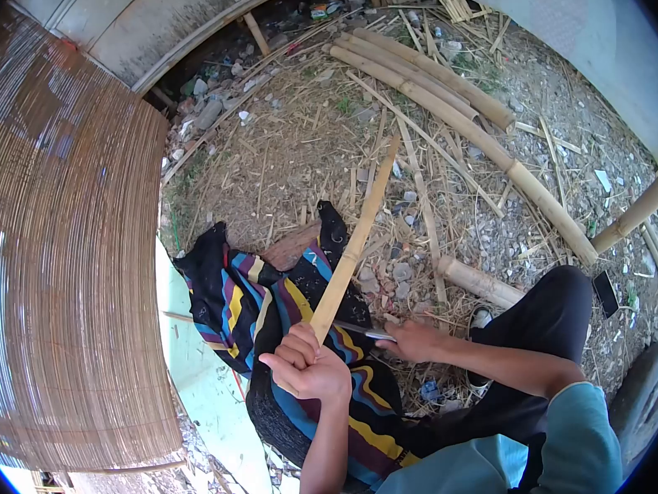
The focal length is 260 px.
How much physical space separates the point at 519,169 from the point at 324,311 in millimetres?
819

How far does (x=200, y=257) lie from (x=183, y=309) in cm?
29.1

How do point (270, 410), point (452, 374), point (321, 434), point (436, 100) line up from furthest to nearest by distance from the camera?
point (436, 100) → point (452, 374) → point (270, 410) → point (321, 434)

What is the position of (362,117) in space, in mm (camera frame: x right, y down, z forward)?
(150, -565, 1012)

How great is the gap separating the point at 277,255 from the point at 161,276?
0.74 metres

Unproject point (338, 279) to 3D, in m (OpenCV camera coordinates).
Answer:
(0.015, 0.049, 0.383)

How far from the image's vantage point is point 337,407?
0.27 metres

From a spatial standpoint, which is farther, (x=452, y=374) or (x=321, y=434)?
(x=452, y=374)

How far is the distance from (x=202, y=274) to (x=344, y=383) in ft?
2.99

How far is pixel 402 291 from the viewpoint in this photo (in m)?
0.80

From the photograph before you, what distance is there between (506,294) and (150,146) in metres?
1.87

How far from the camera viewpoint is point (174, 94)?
1753 millimetres

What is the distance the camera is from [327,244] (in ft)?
2.74

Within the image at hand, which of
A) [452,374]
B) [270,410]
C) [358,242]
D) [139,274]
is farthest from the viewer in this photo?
[139,274]

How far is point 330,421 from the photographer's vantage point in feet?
0.90

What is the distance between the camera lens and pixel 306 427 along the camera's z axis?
32.1 centimetres

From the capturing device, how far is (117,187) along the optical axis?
3.063 feet

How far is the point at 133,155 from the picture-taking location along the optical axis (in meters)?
1.04

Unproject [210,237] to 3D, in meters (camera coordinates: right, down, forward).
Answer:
(-0.537, -0.041, 1.069)

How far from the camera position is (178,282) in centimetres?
112.4

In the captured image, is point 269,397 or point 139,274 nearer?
point 269,397

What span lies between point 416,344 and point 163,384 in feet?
4.06

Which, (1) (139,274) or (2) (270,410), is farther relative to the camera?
(1) (139,274)
